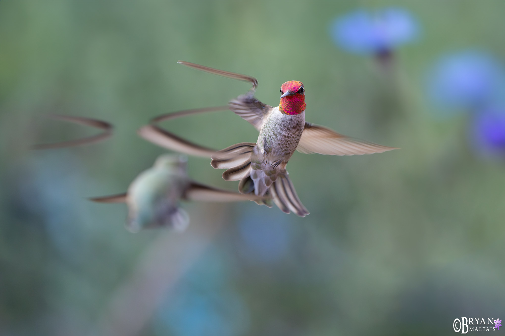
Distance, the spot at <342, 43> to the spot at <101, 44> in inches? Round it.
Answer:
5 inches
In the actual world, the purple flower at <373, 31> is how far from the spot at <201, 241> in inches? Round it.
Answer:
5 inches
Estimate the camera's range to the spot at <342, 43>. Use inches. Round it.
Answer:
12 inches
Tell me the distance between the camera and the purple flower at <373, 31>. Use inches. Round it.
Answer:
12 inches
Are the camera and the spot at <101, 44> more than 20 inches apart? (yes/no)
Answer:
no
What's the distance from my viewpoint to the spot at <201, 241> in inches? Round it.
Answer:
12 inches
